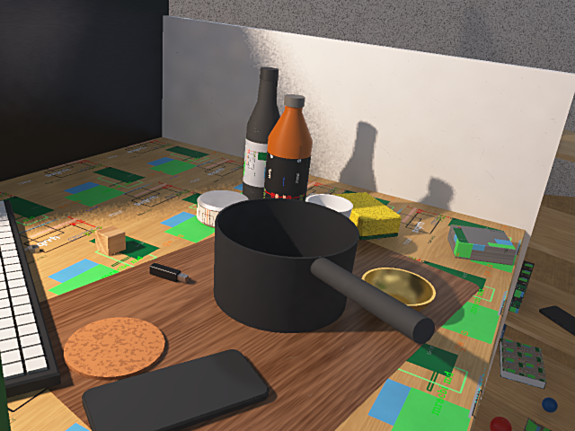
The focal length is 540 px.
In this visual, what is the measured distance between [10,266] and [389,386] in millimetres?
455

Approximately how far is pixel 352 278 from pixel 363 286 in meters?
0.020

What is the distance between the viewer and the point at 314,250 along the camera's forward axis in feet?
2.361

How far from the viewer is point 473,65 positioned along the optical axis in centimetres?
90.5

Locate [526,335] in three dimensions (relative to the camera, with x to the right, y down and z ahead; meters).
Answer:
(1.011, 0.508, 2.267)

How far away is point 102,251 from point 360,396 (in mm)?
400

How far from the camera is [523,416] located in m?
1.790

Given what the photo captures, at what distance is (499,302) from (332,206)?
262 mm

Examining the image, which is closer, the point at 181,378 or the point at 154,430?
the point at 154,430

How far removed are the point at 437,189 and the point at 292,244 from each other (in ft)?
1.293

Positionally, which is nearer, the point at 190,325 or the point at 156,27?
the point at 190,325

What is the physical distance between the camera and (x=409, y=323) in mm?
419

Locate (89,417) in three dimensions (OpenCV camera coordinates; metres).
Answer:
(-0.165, 0.168, 0.445)

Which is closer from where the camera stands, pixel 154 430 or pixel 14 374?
pixel 154 430

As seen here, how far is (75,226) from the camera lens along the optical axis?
785 mm

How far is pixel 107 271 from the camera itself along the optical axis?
677 millimetres

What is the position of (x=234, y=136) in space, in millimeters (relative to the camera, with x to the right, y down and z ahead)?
(-117, -174, 1171)

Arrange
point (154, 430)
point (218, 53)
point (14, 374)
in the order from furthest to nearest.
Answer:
point (218, 53) → point (14, 374) → point (154, 430)

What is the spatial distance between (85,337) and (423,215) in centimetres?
62.5

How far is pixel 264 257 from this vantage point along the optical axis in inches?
21.90

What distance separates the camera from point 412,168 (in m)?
1.008

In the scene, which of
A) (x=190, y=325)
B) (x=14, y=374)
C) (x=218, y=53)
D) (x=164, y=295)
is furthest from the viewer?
(x=218, y=53)

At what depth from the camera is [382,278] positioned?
694mm
